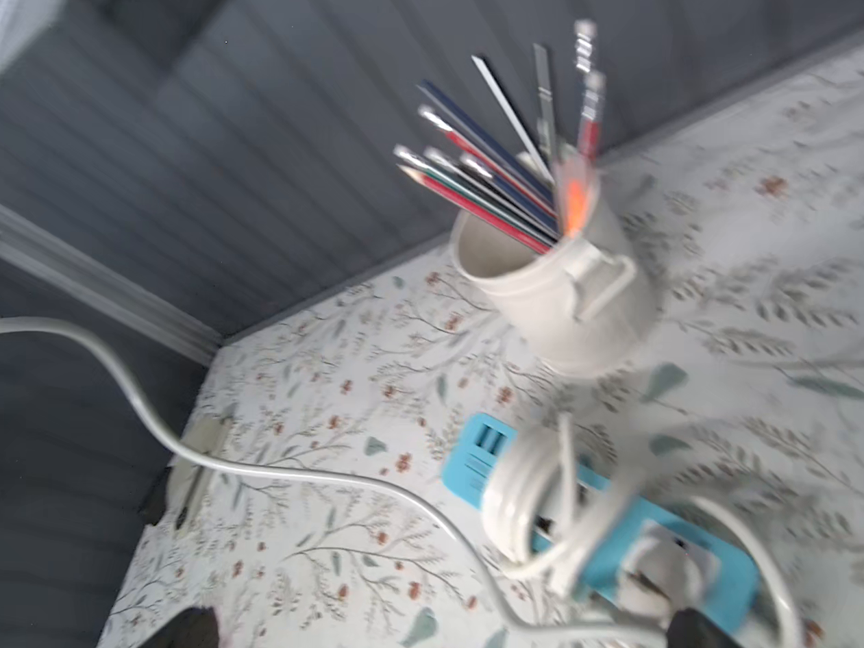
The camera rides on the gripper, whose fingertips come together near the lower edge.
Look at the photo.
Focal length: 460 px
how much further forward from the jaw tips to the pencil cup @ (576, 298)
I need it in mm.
approximately 182 millimeters
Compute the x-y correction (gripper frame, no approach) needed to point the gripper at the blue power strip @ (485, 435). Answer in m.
right by 0.022 meters and down by 0.067 meters
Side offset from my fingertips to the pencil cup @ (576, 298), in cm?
right by 7.1 centimeters
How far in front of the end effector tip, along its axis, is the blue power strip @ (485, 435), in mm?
approximately 169 millimeters
